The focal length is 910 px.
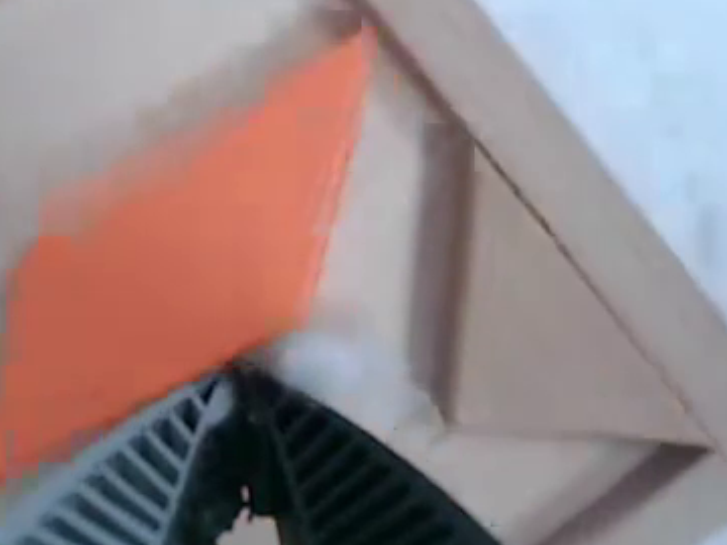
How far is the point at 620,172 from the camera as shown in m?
0.12

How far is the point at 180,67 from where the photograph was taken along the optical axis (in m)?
0.11

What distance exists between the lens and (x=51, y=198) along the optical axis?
0.12m

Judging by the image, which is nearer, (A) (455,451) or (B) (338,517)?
(B) (338,517)

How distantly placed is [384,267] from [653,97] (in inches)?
1.60

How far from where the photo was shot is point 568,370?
12.3cm

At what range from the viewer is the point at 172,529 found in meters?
0.10

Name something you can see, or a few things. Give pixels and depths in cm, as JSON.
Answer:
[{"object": "wood-coloured triangle", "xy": [540, 338], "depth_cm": 12.2}, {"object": "wooden tray", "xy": [534, 146], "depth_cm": 11.8}]

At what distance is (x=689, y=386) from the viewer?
0.406ft

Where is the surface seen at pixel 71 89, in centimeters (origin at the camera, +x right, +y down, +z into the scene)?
(-3.7, -2.3, 11.3)

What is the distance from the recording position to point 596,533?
13.1cm

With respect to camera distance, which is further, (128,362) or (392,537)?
(128,362)

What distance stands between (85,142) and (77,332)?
2.5 centimetres

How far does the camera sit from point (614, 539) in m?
0.13

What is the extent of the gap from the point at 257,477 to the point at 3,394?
0.118 feet

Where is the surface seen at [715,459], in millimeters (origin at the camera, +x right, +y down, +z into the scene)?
(47, 25, 127)

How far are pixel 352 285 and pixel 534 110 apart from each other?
0.03 meters
